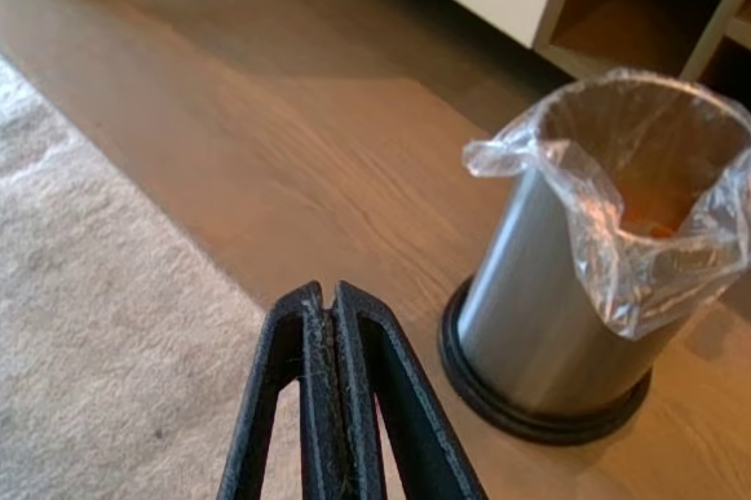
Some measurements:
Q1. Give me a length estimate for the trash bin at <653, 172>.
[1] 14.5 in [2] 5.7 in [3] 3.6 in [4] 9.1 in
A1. 1

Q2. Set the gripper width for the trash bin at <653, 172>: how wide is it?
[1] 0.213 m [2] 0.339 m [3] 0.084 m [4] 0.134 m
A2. 1

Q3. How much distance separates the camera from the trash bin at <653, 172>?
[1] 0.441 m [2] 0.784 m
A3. 2

